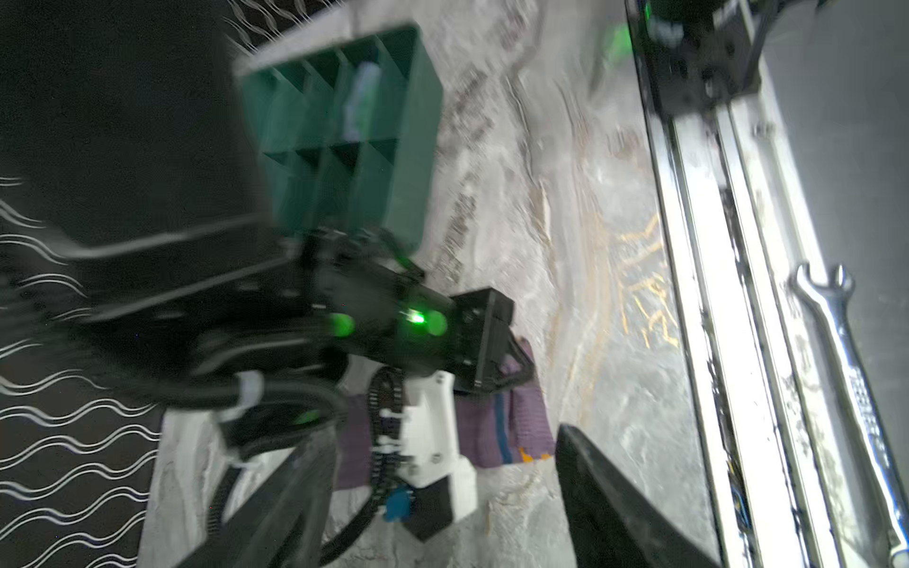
Align with the green divided tray near (345, 156): left or right?
=> Left for the green divided tray near (345, 156).
How much should the hand move up or down, in its own frame, to line up with the green divided tray near (345, 156)?
=> Move 0.026 m up.
How far forward, along the gripper's axis, is the green divided tray near (345, 156) from the tips of the jaws?
=> 0.345 m forward.
